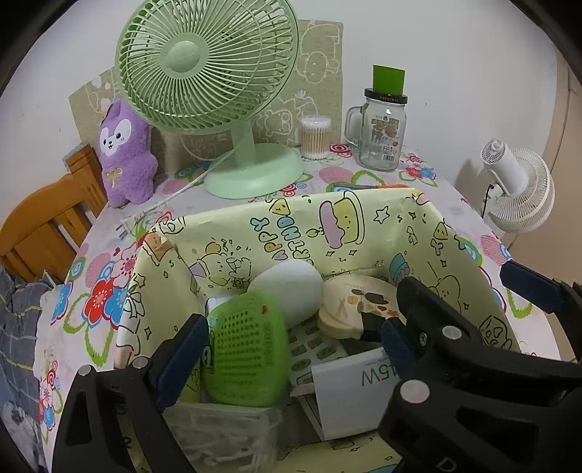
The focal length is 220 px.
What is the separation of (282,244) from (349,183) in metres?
0.222

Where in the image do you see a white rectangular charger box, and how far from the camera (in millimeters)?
(353,393), 97 millimeters

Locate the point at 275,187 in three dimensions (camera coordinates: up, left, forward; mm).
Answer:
(98, 27, 321)

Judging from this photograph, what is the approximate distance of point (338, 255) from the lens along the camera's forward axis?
0.173 m

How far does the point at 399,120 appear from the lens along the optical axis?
0.286 metres

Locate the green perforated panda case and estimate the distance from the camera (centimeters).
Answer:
[247,349], 11.3 centimeters

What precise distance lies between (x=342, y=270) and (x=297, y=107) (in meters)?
0.369

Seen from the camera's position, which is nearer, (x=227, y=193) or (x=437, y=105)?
(x=227, y=193)

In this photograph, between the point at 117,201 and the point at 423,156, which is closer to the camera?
the point at 117,201

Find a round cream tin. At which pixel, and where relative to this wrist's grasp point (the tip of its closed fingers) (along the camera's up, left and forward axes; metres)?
(356,305), offset (-0.002, -0.045, 0.022)

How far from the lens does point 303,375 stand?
0.426ft

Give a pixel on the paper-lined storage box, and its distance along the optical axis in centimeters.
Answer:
(363,225), 15.5 centimeters

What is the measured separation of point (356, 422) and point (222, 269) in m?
0.138

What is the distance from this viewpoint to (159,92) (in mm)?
158

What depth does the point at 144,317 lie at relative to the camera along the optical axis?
100 mm

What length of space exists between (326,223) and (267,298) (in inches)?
2.48

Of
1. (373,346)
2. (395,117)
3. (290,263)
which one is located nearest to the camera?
(373,346)

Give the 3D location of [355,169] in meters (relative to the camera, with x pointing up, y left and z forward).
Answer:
(0.147, -0.109, 0.360)

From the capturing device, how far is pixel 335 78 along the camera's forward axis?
341mm

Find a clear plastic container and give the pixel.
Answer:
(225, 432)

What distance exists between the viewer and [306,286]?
14.6cm

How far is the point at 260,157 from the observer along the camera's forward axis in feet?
1.162
